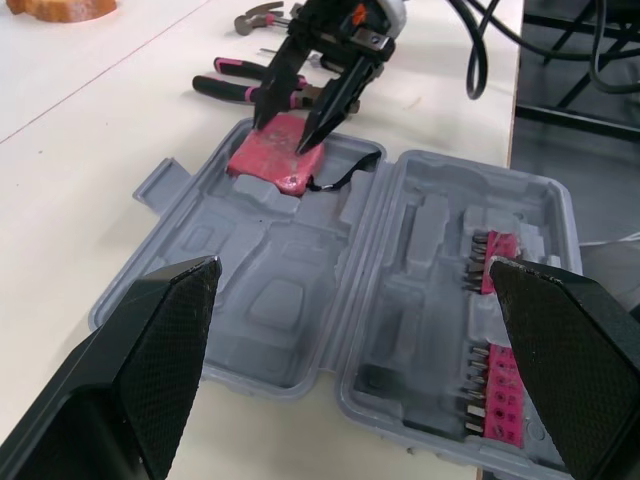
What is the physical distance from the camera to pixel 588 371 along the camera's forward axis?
0.212 feet

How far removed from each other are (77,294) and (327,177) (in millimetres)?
177

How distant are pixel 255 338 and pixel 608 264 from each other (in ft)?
0.98

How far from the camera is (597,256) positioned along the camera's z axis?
33.6 cm

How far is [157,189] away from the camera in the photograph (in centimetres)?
24.9

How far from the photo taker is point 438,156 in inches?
11.26

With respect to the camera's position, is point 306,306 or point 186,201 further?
point 186,201

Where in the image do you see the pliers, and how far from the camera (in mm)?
(240, 88), 349 mm

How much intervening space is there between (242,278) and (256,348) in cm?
4.5

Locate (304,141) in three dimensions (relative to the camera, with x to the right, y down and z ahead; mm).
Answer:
(-11, -68, 275)

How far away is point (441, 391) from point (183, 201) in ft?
0.62

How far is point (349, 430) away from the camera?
182mm

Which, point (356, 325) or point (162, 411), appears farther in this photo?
point (356, 325)

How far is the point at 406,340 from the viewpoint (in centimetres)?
20.6

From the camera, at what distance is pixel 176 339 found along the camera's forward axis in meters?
0.07

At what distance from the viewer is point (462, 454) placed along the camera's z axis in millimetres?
160

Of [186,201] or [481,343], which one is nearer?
[481,343]

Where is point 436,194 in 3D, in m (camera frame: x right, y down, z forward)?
(0.082, -0.031, 0.276)
